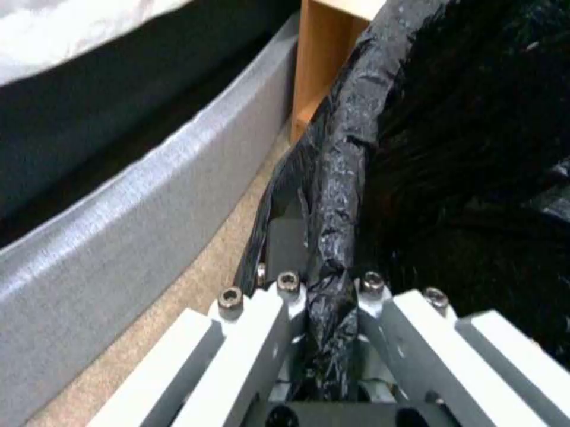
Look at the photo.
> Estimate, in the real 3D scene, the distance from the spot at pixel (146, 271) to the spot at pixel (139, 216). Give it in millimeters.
84 millimeters or so.
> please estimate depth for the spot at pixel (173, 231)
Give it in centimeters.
I'd estimate 45.9 centimeters.
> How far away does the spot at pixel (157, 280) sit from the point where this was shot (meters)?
0.474 meters from the camera.
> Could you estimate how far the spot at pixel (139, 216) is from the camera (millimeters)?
It's about 389 millimeters away.
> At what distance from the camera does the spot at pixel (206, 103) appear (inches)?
Approximately 19.4 inches.
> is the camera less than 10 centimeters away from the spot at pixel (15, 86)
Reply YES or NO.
NO
